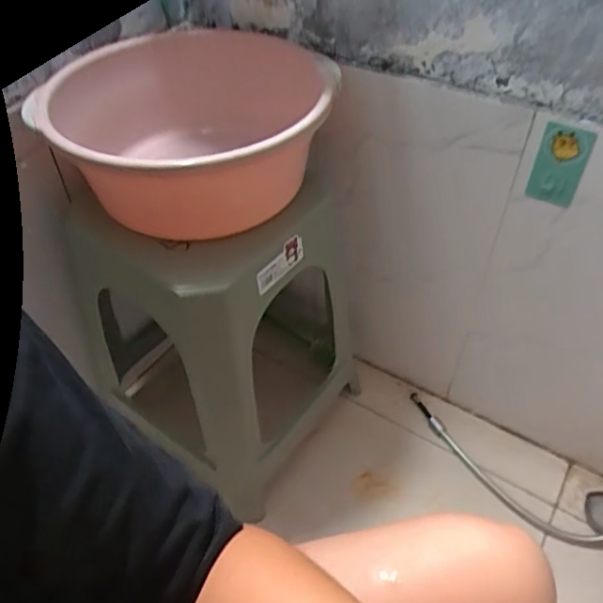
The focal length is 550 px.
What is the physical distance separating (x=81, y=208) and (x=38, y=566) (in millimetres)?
562

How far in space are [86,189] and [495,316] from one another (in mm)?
646

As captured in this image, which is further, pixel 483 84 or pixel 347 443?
pixel 347 443

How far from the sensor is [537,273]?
31.44 inches

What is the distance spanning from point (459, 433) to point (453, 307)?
0.960ft

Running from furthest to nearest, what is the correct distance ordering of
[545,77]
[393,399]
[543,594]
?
[393,399] > [545,77] > [543,594]

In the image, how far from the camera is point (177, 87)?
0.77 m

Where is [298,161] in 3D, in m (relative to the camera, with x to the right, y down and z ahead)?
(-0.004, -0.161, 0.630)

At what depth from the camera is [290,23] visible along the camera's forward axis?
2.525 feet

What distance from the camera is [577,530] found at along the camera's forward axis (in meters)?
0.93

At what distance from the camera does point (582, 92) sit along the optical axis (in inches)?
24.56

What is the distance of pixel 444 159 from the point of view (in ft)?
2.51

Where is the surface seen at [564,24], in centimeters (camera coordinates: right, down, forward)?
(28.0, -29.4, 58.5)

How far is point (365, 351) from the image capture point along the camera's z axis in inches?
44.90

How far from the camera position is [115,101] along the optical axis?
2.583 feet

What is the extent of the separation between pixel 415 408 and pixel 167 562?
870 millimetres

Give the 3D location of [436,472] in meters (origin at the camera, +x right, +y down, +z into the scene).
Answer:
(0.243, 0.309, 0.993)

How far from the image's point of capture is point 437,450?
1.02 meters

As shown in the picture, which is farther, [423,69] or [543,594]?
[423,69]

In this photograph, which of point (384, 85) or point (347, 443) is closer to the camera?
point (384, 85)

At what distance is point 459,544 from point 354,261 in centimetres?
62.8

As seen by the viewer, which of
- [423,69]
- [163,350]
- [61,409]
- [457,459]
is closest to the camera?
[61,409]

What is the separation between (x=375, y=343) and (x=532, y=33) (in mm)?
630
